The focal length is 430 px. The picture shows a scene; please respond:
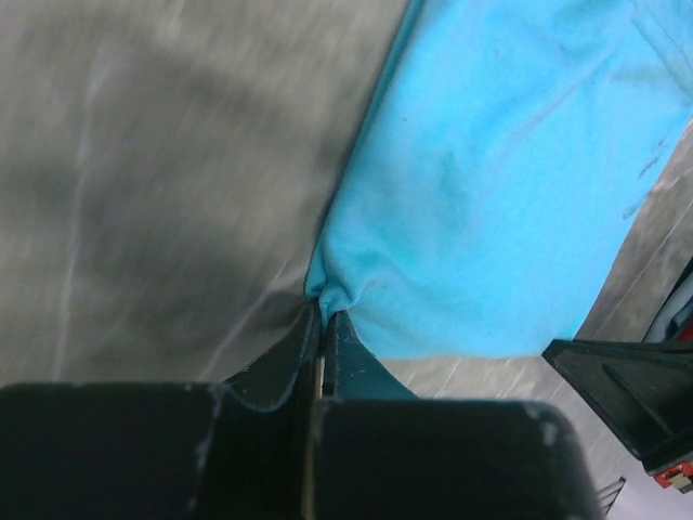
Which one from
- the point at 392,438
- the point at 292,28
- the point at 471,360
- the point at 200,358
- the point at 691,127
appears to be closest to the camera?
the point at 392,438

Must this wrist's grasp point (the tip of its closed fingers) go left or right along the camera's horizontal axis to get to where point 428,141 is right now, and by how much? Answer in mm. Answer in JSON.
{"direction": "right", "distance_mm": 35}

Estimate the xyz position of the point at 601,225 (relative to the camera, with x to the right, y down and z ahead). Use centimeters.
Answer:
(14.8, -2.1, 24.3)

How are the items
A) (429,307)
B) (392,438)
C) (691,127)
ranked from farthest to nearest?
(691,127), (429,307), (392,438)

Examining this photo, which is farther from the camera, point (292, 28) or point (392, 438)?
point (292, 28)

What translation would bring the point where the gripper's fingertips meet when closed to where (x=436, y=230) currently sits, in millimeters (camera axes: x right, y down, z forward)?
(41, -30, 15)

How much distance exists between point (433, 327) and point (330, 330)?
75 mm

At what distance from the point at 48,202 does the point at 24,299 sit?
24mm

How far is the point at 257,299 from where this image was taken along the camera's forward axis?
0.14m

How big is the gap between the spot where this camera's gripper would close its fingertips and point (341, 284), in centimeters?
1.2

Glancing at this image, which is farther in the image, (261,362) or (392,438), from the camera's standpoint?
(261,362)

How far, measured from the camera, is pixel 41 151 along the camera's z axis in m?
0.09

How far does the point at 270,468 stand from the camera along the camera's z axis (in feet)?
0.18

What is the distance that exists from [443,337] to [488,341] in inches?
1.59

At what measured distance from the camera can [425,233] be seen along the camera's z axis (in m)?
0.16

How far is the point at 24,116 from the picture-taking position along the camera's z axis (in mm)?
87

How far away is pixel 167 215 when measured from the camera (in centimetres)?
11.1

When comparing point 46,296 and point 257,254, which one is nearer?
point 46,296

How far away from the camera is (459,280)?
0.597 ft

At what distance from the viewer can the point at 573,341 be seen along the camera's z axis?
10.60 inches

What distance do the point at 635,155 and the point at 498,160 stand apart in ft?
0.40

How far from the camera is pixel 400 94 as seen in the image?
0.13 meters

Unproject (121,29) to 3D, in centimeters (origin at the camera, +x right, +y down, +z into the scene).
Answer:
(-4.8, -5.0, 9.1)

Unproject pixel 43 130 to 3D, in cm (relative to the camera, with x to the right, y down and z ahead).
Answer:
(-6.4, -2.8, 8.9)

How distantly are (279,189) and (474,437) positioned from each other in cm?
10.6

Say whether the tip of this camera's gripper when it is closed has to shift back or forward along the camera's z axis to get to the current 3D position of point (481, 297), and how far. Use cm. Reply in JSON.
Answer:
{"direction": "forward", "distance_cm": 4.7}

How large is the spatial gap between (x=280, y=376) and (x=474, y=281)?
5.02 inches
